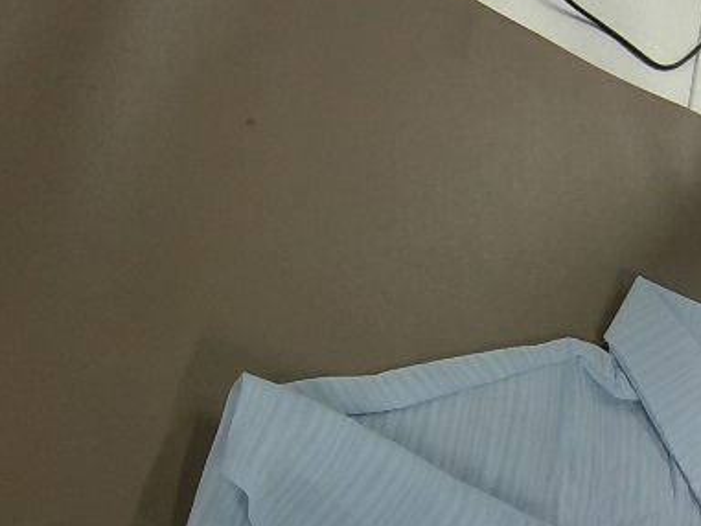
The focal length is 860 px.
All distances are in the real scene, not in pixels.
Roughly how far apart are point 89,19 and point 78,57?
0.060 ft

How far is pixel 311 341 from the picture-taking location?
336mm

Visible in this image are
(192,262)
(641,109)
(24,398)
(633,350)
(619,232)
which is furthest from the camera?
(641,109)

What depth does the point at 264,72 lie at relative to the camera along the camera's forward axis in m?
0.366

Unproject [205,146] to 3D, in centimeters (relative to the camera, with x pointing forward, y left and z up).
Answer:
(34.5, 5.8, 4.6)

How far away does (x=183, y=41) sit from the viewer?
357mm

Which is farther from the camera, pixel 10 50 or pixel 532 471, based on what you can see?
pixel 532 471

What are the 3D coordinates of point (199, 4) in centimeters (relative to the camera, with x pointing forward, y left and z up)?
(36.5, 6.3, 10.8)

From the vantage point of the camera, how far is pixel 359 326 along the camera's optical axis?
0.345 meters

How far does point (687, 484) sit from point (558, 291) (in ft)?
0.342

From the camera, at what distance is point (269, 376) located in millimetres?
325

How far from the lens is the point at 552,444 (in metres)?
0.358

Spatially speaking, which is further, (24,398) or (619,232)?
(619,232)

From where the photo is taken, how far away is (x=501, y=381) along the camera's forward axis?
35.9 centimetres

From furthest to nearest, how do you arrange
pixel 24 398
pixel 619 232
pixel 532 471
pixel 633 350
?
pixel 619 232
pixel 633 350
pixel 532 471
pixel 24 398

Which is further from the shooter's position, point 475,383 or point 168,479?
point 475,383

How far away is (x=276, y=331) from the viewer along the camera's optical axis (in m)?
0.332

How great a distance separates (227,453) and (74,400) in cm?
5.6

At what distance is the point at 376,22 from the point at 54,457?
9.18 inches

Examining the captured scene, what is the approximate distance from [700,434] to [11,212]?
30.6 cm

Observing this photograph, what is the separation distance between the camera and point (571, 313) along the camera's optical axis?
384 mm

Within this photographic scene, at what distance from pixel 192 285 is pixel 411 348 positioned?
0.301 feet

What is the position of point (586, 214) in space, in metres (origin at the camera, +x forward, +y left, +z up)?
(0.405, -0.112, 0.023)
